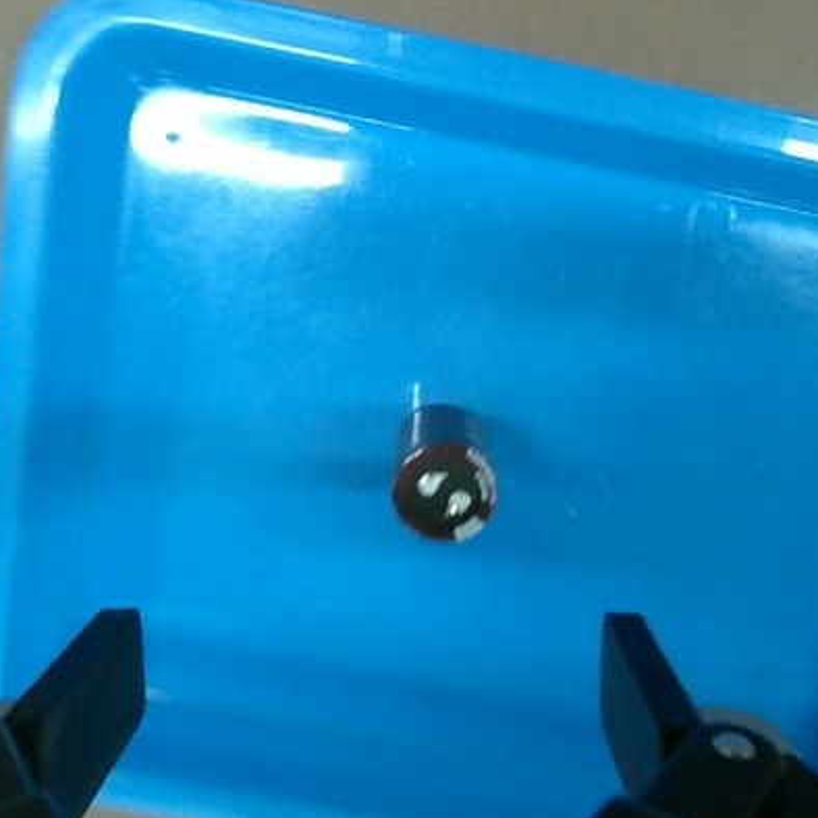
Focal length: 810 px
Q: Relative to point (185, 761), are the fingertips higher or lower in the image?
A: higher
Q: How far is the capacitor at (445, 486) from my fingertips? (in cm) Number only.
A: 7.1
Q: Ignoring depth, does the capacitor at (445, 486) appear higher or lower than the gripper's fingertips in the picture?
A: higher
